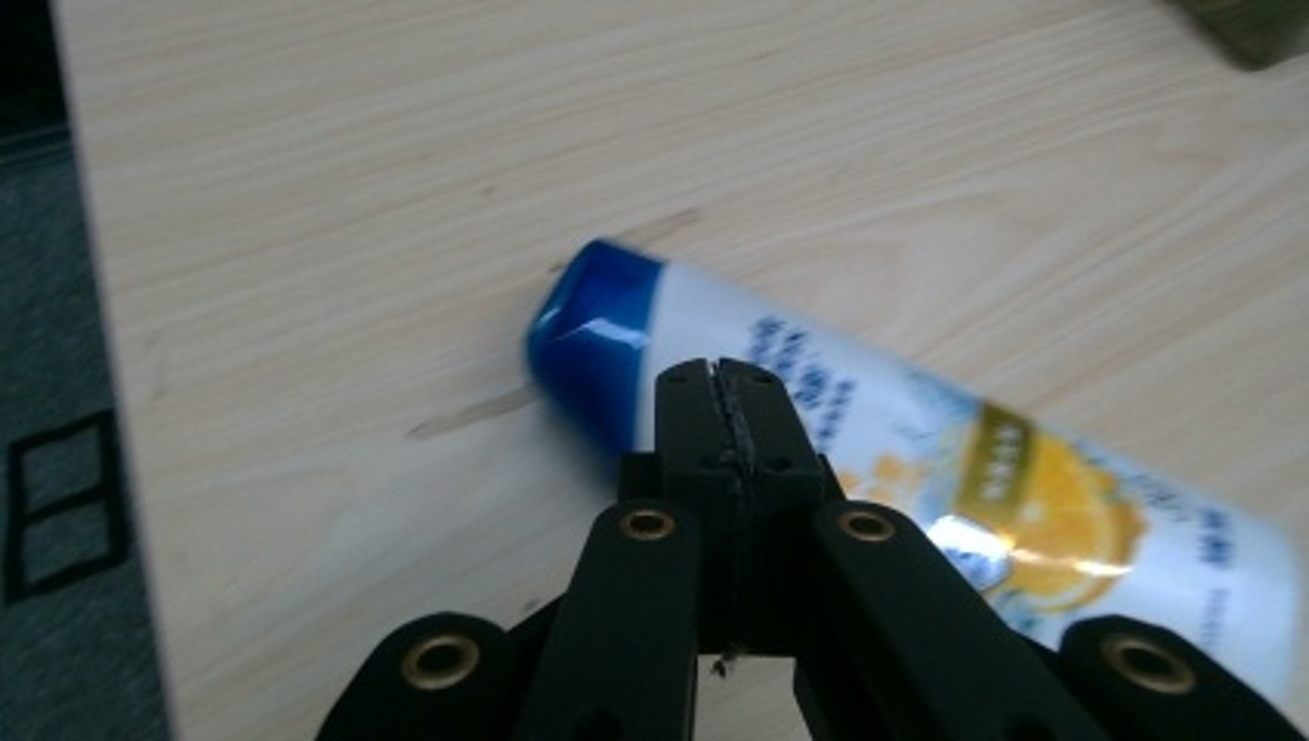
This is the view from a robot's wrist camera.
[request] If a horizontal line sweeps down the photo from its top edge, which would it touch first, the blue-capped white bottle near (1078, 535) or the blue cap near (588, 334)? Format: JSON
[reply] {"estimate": "the blue cap"}
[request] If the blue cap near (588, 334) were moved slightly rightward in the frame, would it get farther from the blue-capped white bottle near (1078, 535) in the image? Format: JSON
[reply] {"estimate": "no"}
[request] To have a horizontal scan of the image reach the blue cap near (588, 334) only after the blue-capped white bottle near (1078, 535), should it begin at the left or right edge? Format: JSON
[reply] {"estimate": "right"}
